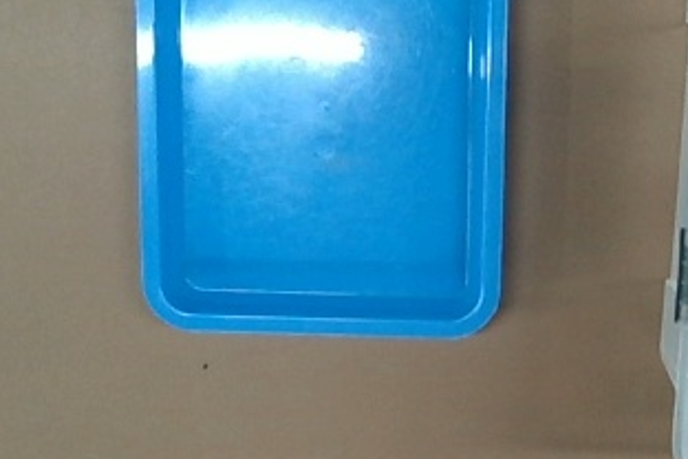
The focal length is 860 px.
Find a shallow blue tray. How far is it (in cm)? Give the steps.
Location: (325, 7)
Edge pixels: (138, 98), (504, 104)
Apparent size = √((504 - 138)² + (104 - 98)²) = 366 px
True size ≈ 26.4 cm
Depth = focal length · true size / apparent size = 860 · 26.4 / 366 = 62.0 cm
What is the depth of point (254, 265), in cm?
65.5
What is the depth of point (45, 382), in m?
0.67
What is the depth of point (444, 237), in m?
0.65
